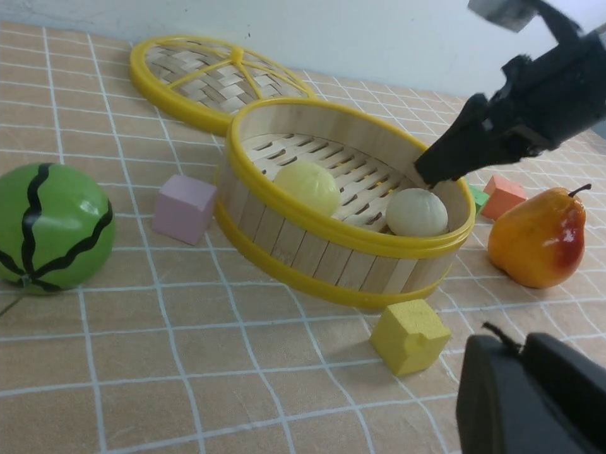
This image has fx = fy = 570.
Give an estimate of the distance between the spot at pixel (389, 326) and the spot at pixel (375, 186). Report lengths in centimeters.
approx 17.6cm
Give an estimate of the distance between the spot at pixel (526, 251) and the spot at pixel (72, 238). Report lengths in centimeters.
approx 36.5cm
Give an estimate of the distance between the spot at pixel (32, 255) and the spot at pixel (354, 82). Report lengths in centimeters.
approx 62.7cm
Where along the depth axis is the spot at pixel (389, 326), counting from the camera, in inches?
15.2in, roughly.
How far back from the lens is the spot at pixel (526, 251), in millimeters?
It's about 491mm away.
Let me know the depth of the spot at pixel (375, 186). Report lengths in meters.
Looks like 0.528m.
